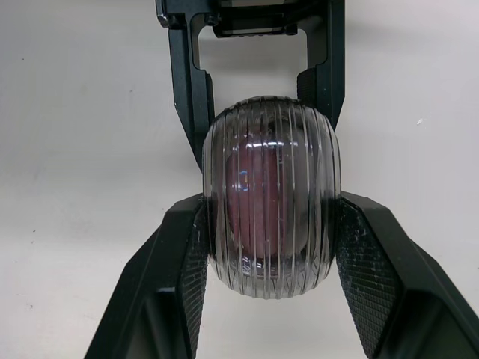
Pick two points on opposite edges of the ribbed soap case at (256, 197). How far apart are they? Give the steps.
Actual size ≈ 4.1 cm
Opposite edges: (204, 197), (340, 197)
Size in pixels = 340 - 204 = 136 px
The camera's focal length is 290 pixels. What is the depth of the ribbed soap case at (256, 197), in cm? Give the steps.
Depth = focal length × actual size / size in pixels = 290 × 4.1 / 136 = 8.7 cm
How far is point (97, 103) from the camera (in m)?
0.174
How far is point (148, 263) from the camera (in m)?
0.064
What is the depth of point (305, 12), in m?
0.117
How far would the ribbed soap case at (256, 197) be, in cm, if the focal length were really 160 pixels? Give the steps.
Depth = focal length × actual size / size in pixels = 160 × 4.1 / 136 = 4.8 cm
